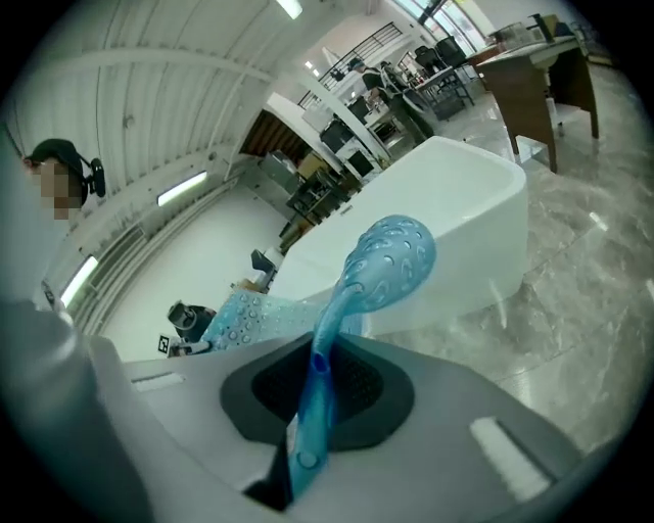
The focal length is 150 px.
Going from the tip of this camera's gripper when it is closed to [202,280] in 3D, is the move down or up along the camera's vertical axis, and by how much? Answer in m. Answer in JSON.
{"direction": "down", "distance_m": 0.446}

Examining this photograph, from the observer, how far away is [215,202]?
3.61m

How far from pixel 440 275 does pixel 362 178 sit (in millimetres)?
2547

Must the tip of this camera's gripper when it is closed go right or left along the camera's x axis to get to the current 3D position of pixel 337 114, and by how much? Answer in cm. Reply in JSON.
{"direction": "right", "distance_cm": 22.0}

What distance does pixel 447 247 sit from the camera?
1.121 feet

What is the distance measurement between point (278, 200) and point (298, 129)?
2.46 meters

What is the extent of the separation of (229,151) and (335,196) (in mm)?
2694

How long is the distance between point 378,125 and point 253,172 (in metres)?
3.85

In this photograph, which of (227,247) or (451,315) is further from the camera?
(227,247)

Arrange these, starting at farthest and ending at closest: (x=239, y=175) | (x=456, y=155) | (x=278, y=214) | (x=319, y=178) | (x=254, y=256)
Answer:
(x=278, y=214)
(x=239, y=175)
(x=319, y=178)
(x=254, y=256)
(x=456, y=155)

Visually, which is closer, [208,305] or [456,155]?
[456,155]

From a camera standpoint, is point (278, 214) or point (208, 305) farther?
point (278, 214)

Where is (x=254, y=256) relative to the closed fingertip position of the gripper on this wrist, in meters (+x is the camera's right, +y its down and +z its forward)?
(-1.059, -0.045, 2.108)

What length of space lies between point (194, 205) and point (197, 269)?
4.682 ft

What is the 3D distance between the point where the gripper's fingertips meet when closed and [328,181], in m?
3.37

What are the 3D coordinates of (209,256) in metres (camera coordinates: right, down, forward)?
(-2.590, 0.013, 2.997)

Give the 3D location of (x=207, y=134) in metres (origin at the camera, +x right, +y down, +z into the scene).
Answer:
(-2.143, -2.227, 1.955)

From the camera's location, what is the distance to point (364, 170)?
94.75 inches

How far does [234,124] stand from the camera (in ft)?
7.42

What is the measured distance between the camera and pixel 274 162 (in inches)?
123.16

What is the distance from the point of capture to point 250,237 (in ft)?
13.13

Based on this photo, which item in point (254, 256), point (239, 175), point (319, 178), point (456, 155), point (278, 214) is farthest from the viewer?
point (278, 214)

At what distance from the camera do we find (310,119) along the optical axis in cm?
326.8

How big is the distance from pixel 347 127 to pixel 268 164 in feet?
6.37

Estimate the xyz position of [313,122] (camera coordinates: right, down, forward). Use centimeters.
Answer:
(-32.6, -354.8, 331.6)

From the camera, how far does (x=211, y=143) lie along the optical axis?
221.6 cm

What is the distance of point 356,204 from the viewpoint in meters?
0.97
